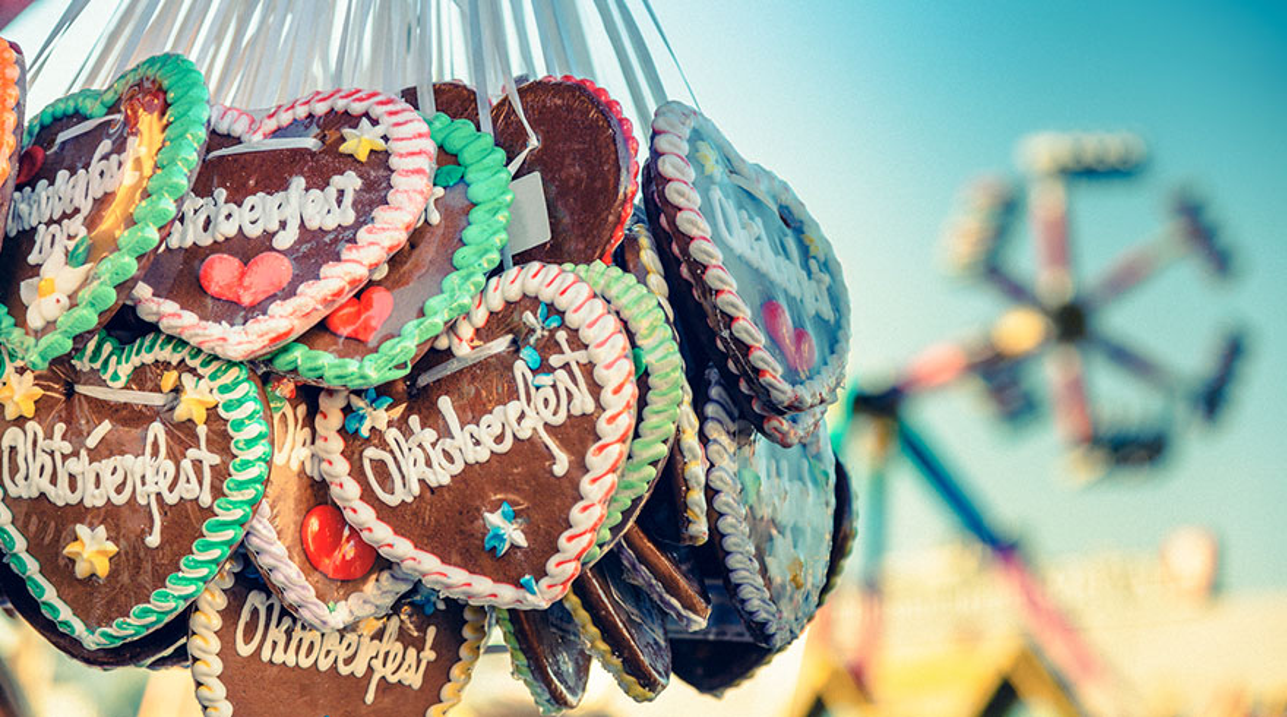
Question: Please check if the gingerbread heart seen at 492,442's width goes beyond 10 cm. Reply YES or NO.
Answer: YES

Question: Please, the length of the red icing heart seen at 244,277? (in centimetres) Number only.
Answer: 4.4

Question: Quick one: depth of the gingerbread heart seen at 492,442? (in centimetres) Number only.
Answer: 100.0

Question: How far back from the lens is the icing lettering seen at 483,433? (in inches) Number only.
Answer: 39.4

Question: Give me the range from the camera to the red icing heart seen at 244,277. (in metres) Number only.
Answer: 0.978

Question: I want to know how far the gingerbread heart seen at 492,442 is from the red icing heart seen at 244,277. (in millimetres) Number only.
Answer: 144

